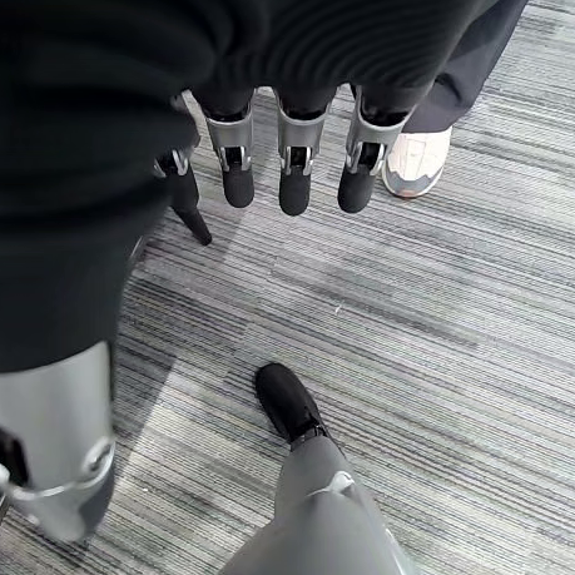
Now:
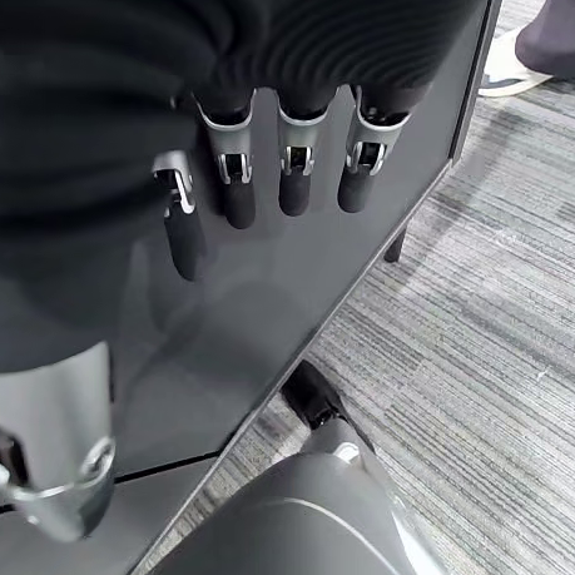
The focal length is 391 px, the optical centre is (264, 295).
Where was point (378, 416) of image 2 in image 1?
[219, 385]
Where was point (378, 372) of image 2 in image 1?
[213, 346]
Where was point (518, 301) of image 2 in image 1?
[311, 254]
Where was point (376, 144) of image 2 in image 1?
on the gripper
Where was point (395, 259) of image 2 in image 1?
[209, 241]
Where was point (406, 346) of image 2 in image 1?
[232, 315]
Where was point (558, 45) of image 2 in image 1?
hidden
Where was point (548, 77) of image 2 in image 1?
hidden
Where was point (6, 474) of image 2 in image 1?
on the gripper
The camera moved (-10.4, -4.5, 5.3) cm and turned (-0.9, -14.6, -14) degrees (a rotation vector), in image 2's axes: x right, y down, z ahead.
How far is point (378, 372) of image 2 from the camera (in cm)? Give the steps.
Same point in image 1: (213, 346)
Lens distortion: small
Without the rotation = (213, 346) rotated by (0.9, 14.6, 14) degrees = (302, 338)
Shift in x = 302 − 378 = -76 px
Pixels from centre = 302 − 264 = 38 px
Depth = (focal length × move right − pixels from centre × move ahead) ÷ shift = (391 × (-10.4) − 38 × 5.3) ÷ (-76) = (-4066.4 − 201.4) ÷ (-76) = -4267.8 ÷ (-76) = 56.2 cm
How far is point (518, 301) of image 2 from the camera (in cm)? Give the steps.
Same point in image 1: (311, 254)
Lens distortion: small
Without the rotation = (311, 254) rotated by (0.9, 14.6, 14) degrees = (427, 271)
Shift in x = 427 − 518 = -91 px
Pixels from centre = 427 − 264 = 163 px
Depth = (focal length × move right − pixels from centre × move ahead) ÷ shift = (391 × (-10.4) − 163 × 5.3) ÷ (-91) = (-4066.4 − 863.9) ÷ (-91) = -4930.3 ÷ (-91) = 54.2 cm
